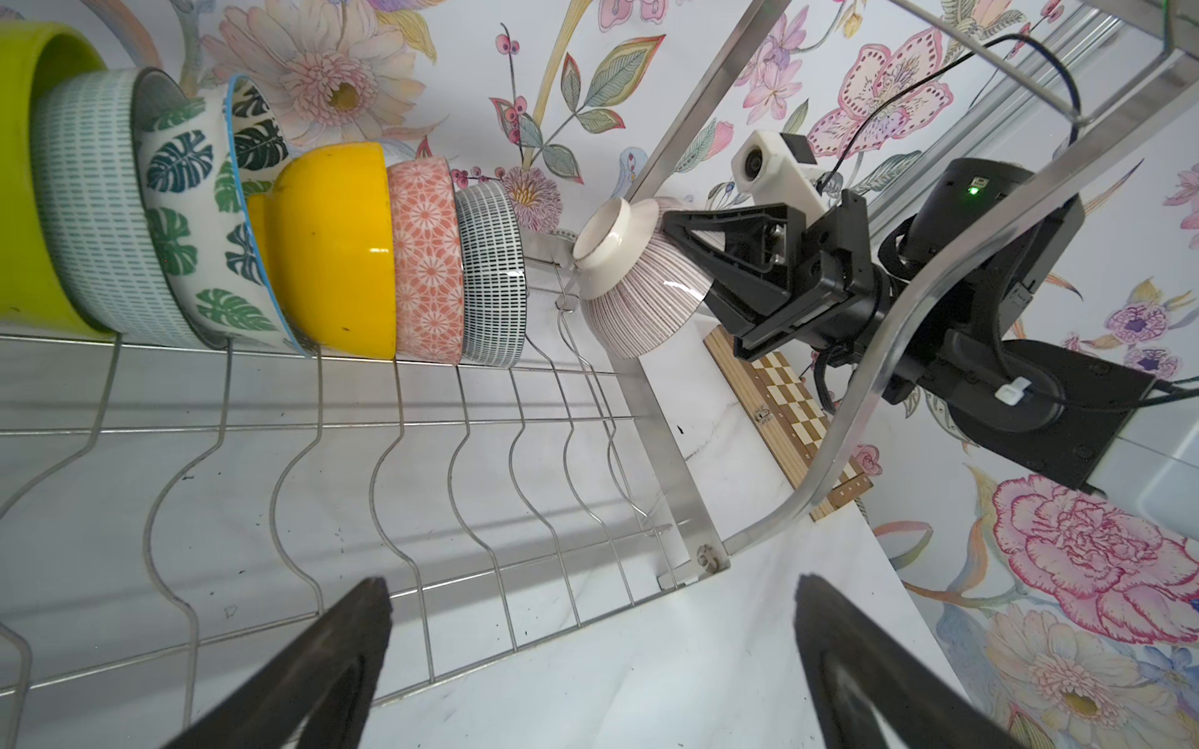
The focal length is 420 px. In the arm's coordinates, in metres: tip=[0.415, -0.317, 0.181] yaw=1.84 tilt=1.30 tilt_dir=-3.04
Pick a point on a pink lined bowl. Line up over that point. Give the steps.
Pink lined bowl: at (638, 291)
Spot straight below the gripper: (401, 719)
Gap right in the image ≈ 0.050 m
Gap up in the image ≈ 0.179 m
Image right, in the arm's axes = (cos(yaw), sin(yaw)) = (cos(1.84), sin(1.84)) = (-0.266, 0.964)
Image up, in the arm's axes = (-sin(yaw), cos(yaw)) = (-0.964, -0.266)
Move = gap right × image right + gap up × image up = 0.050 × (-0.266, 0.964) + 0.179 × (-0.964, -0.266) = (-0.186, 0.001) m
Goal = tip + move = (0.415, -0.317) + (-0.186, 0.001) = (0.229, -0.316) m
Distance to move = √((-0.186)² + 0.001²) = 0.186 m
Lined up before the move (within 0.02 m)? 0.186 ≥ 0.02, so no
